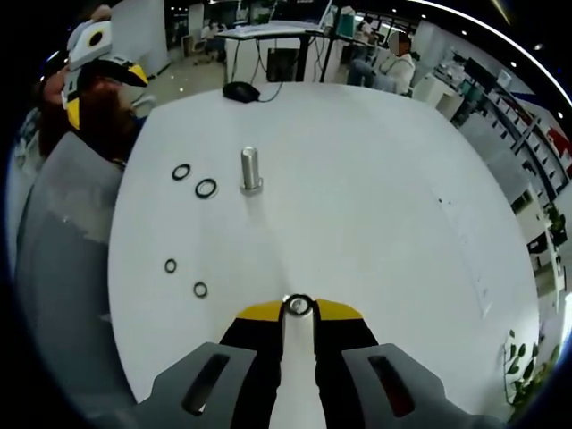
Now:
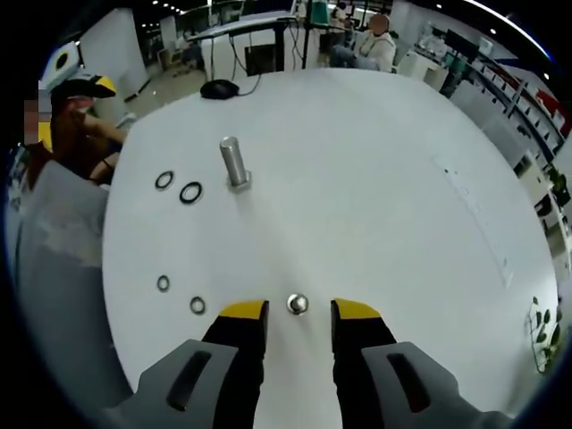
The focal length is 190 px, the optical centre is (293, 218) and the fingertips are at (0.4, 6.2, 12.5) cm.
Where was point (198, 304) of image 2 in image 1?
[201, 288]
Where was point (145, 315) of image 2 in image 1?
[148, 293]
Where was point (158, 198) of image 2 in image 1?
[173, 188]
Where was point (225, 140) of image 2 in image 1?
[247, 149]
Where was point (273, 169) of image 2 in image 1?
[283, 178]
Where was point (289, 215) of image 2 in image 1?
[292, 223]
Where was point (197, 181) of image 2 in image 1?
[213, 179]
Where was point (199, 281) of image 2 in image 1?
[204, 268]
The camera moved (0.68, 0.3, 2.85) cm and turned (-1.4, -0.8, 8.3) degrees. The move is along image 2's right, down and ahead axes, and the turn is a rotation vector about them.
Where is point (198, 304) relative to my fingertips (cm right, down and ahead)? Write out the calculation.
In image 1: (201, 288)
Lens distortion: too large to triangulate
Depth ≈ 15.9 cm
Right of the camera ≈ -9.6 cm
Down from the camera ≈ 8.6 cm
From the fingertips = (right, down, depth) - fingertips = (-9.6, 8.6, 15.9) - (0.4, 6.2, 12.5) = (-10.0, 2.4, 3.4) cm
Is that point where the fingertips would close? no
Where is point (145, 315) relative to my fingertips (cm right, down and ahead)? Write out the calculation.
In image 1: (148, 293)
Lens distortion: too large to triangulate
Depth ≈ 14.4 cm
Right of the camera ≈ -16.8 cm
Down from the camera ≈ 11.0 cm
From the fingertips = (right, down, depth) - fingertips = (-16.8, 11.0, 14.4) - (0.4, 6.2, 12.5) = (-17.2, 4.8, 1.9) cm
Is that point where the fingertips would close? no
